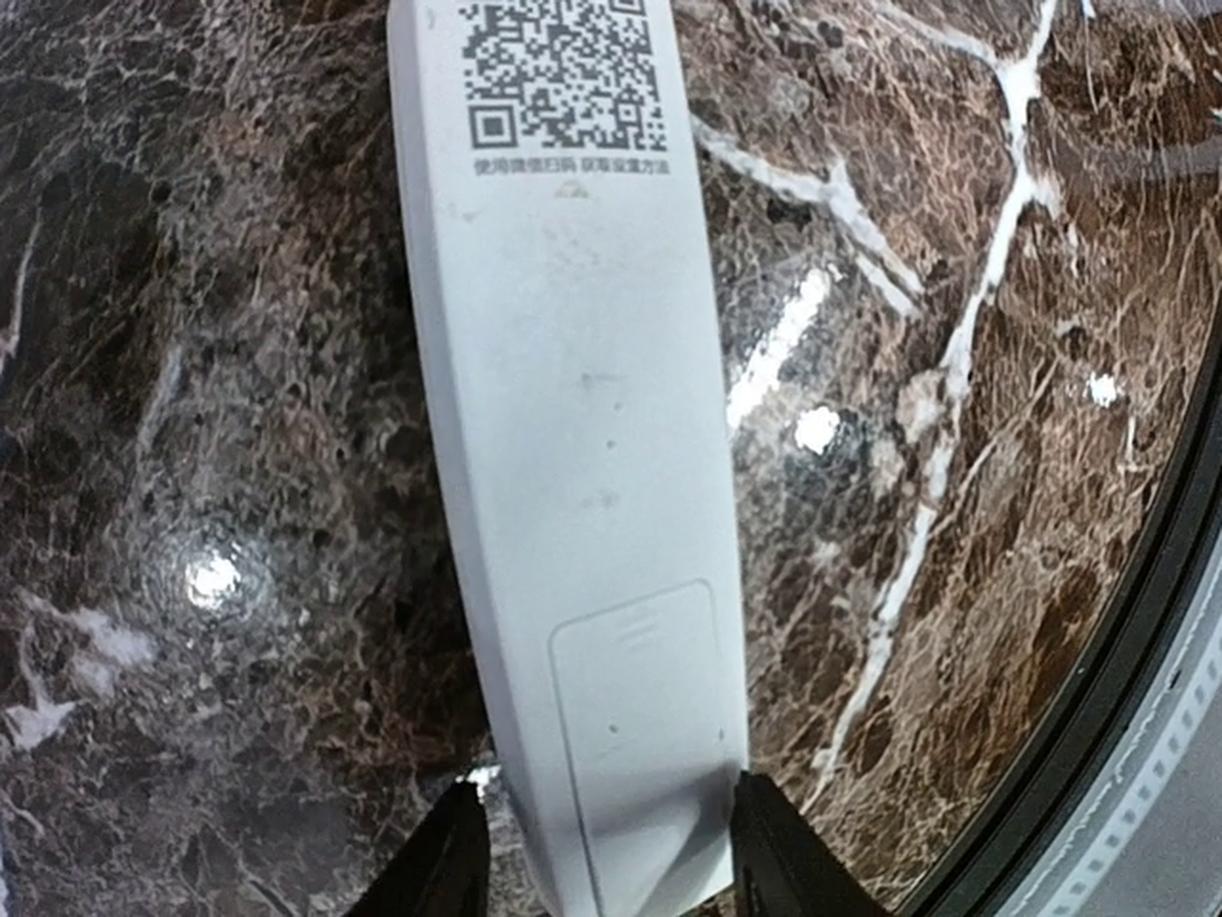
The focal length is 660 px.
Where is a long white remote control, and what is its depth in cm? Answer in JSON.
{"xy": [554, 214], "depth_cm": 7.1}
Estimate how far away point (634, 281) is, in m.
0.075
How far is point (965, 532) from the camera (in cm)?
12.2
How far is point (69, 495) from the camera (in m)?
0.081
